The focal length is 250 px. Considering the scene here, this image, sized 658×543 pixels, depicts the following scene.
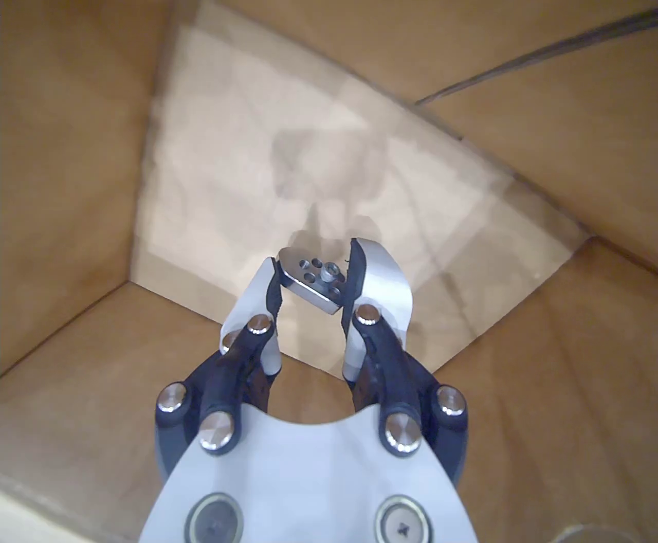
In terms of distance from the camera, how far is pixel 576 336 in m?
0.132

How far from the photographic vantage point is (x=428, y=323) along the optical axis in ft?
0.655

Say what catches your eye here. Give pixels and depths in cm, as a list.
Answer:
- box floor (217, 169): 16.1 cm
- small metal bracket (305, 280): 12.5 cm

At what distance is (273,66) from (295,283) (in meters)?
0.118

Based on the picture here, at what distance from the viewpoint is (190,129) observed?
0.151 meters

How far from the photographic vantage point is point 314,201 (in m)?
0.163

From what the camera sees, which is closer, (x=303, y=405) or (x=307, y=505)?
(x=307, y=505)

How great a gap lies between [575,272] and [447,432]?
0.169 metres

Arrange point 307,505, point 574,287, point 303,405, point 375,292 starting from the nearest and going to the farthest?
1. point 307,505
2. point 375,292
3. point 574,287
4. point 303,405

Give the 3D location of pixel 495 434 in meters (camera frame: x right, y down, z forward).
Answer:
(0.111, 0.108, 0.142)

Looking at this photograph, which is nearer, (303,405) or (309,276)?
(309,276)

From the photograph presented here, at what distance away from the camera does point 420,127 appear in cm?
13.5

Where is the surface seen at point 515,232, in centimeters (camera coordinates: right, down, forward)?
(13.0, -1.9, 15.5)

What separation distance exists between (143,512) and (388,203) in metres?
0.221

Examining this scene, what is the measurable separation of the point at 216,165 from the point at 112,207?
0.080m

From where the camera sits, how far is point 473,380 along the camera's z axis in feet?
0.593

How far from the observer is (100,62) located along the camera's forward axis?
0.109m

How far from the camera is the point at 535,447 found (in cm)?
11.9
